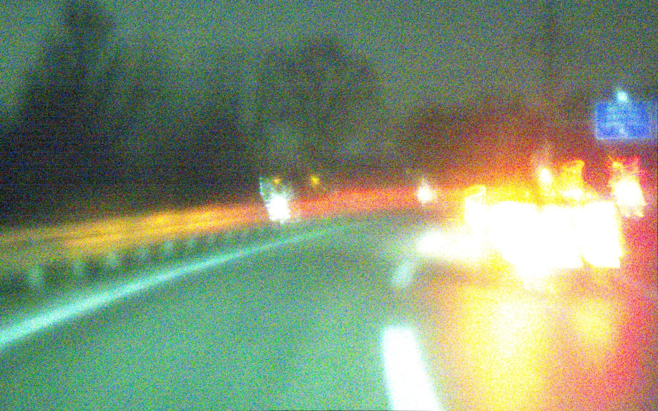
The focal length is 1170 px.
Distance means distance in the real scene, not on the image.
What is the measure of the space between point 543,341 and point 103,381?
4.70 meters

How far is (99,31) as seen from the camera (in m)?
41.3

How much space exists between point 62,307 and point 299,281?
6.06m

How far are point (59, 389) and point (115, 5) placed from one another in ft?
112

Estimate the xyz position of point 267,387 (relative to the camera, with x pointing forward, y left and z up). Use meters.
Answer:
(8.84, 0.45, -1.39)

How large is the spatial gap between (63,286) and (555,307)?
6.99 m

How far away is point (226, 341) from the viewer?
461 inches

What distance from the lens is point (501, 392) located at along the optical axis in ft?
29.9

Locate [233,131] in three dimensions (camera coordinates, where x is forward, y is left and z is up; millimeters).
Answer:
(42801, 3383, 2532)

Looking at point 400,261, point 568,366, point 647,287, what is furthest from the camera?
point 400,261

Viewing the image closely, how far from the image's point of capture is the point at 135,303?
1455 cm

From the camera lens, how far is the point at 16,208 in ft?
110

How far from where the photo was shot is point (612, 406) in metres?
8.53

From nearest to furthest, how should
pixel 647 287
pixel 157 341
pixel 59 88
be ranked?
pixel 157 341 → pixel 647 287 → pixel 59 88

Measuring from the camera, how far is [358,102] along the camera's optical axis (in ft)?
209

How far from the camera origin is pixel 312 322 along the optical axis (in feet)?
43.9

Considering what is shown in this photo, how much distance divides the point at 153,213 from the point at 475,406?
2752 centimetres

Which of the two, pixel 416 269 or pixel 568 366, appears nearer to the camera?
pixel 568 366

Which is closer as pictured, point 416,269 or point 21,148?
point 416,269

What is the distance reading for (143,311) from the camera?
13649mm

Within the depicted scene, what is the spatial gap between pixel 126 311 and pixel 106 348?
10.6 feet

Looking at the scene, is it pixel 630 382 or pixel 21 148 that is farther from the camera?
pixel 21 148

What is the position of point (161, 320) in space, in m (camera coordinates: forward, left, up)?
(13.33, 1.88, -1.34)
